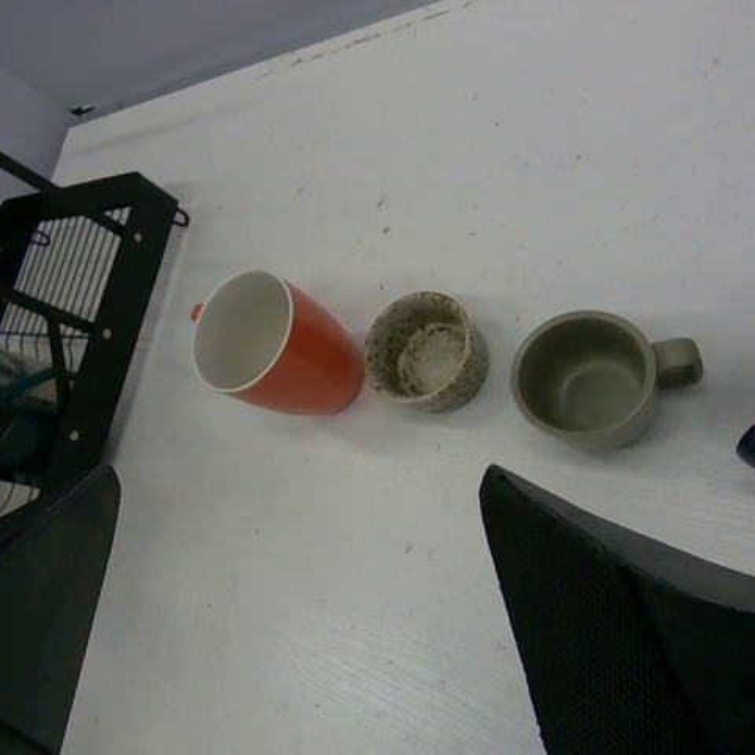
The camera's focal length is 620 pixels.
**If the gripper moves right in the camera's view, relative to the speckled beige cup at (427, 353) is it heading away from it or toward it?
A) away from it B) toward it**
B)

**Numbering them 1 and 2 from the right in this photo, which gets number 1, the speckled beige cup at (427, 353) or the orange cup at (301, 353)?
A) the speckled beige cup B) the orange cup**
A)

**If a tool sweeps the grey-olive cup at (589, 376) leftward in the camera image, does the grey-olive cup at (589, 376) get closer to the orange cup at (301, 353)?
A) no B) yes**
B)

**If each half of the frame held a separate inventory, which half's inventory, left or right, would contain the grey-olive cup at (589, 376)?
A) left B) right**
B)

